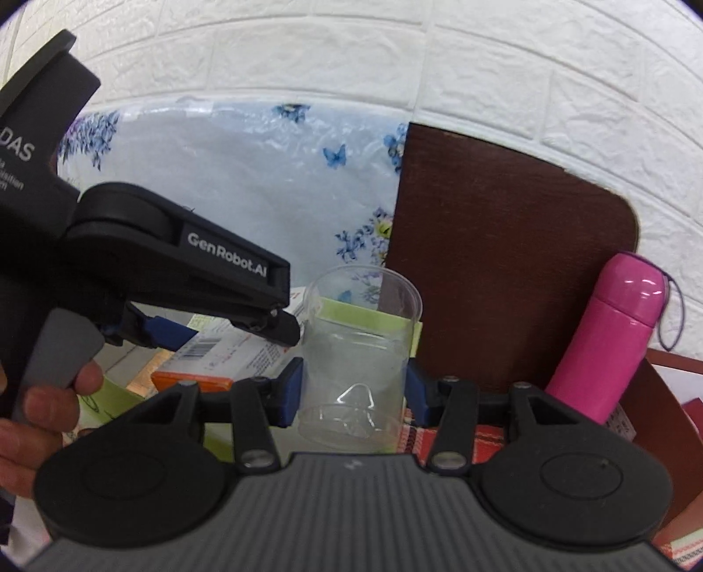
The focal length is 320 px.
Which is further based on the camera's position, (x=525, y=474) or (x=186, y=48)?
(x=186, y=48)

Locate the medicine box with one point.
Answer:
[229, 352]

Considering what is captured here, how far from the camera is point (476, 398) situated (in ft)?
0.273

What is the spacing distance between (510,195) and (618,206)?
0.328 ft

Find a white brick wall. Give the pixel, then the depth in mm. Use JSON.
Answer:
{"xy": [396, 53], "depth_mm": 215}

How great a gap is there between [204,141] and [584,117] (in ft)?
1.088

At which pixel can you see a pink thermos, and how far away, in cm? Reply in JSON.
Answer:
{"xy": [611, 335], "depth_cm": 17.8}

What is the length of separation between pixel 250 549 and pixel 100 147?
0.437 meters

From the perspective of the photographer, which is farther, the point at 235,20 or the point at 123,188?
the point at 235,20

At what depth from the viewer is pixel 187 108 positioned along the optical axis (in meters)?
0.249

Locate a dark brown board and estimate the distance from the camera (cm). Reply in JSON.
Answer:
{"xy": [505, 264], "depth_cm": 23.5}

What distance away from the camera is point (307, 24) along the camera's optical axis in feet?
0.716

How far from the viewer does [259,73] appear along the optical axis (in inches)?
9.64

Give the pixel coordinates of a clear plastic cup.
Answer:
(360, 339)

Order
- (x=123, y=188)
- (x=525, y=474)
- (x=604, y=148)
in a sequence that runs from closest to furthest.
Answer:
(x=525, y=474) < (x=123, y=188) < (x=604, y=148)

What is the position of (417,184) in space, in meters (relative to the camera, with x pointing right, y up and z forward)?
(0.048, 0.074, 0.231)

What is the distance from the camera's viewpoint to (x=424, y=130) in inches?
8.55

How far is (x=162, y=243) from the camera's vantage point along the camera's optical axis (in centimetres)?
8.8

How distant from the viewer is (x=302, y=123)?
0.765 ft

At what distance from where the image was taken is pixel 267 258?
122 mm

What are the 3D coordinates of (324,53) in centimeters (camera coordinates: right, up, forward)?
(-2.4, 19.6, 22.7)

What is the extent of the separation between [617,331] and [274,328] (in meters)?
0.227
